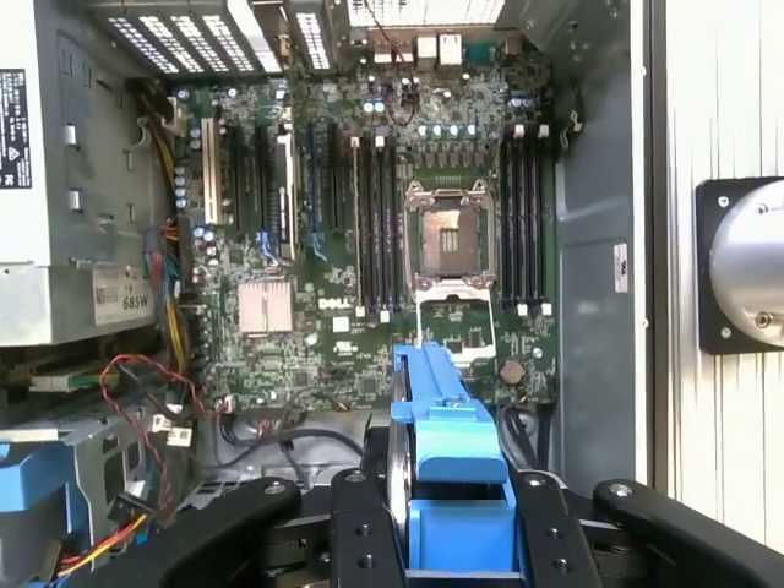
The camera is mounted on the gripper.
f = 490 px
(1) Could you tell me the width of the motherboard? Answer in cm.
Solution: 32.3 cm
